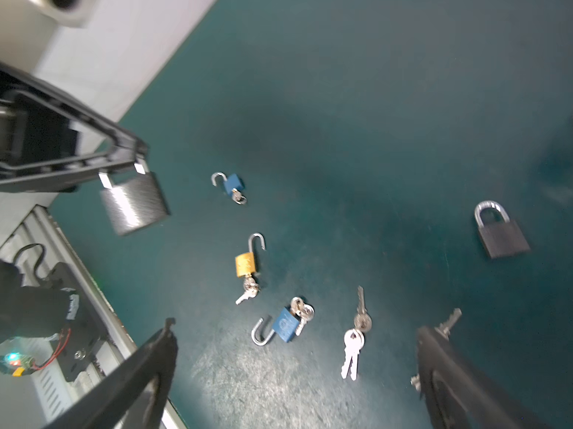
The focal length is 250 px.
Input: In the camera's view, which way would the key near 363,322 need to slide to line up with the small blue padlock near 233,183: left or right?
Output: left
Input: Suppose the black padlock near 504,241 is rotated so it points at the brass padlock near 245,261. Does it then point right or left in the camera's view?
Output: left
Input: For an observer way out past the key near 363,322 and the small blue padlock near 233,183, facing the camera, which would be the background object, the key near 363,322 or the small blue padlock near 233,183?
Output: the key
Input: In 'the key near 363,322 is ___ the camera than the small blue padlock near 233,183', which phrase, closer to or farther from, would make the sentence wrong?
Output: farther from
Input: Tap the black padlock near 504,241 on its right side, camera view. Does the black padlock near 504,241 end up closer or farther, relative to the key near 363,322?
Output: closer
